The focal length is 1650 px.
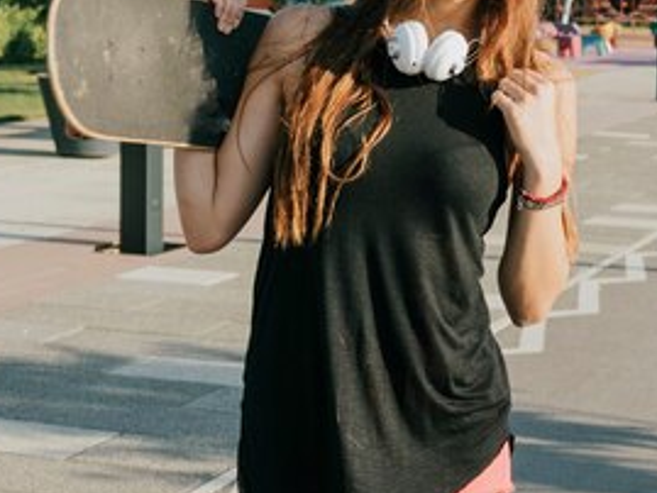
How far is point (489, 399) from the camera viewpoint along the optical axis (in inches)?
103

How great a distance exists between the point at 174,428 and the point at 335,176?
472 centimetres

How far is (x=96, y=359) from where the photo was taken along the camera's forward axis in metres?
8.28

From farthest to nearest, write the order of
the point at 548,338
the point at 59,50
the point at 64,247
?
the point at 64,247 → the point at 548,338 → the point at 59,50

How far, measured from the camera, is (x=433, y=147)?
2.49 meters

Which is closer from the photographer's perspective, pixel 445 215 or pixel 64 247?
pixel 445 215

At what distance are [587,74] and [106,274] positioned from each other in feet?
74.8

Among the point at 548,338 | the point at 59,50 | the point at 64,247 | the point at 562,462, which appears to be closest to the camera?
the point at 59,50

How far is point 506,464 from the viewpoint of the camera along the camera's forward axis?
268 centimetres

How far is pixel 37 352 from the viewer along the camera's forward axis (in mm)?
8447

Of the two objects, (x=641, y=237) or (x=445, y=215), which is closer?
(x=445, y=215)

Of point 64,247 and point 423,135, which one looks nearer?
point 423,135

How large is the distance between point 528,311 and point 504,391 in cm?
15

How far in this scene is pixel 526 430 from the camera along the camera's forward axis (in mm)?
7113

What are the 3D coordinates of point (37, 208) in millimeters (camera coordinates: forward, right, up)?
(13565, -2362, 312)

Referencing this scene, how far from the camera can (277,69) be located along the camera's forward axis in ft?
8.47

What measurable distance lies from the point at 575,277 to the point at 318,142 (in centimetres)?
864

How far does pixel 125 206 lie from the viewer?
11.3m

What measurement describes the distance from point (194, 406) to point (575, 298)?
3.46m

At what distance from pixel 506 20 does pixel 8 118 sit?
19407 mm

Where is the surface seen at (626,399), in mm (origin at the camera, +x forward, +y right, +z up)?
(7659, 1388, -711)

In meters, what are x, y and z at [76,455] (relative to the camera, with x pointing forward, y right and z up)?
(6.62, -0.99, -0.82)

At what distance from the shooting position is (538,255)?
267 centimetres
